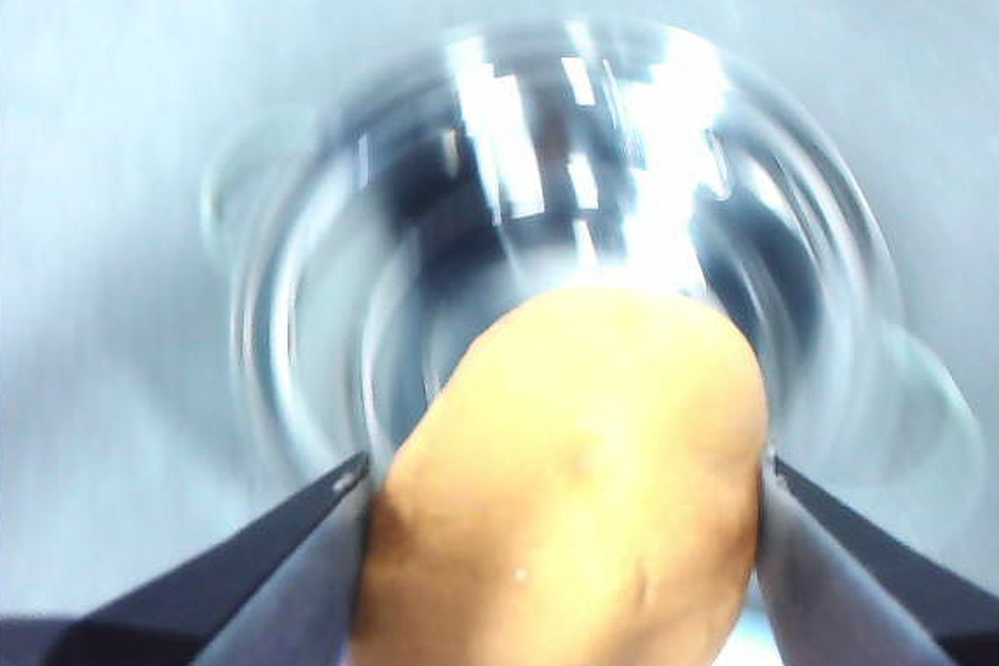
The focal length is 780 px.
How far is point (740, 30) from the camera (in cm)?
47.8
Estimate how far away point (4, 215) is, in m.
0.46
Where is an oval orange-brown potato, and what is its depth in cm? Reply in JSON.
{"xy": [565, 516], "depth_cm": 9.8}
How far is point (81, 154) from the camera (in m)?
0.47
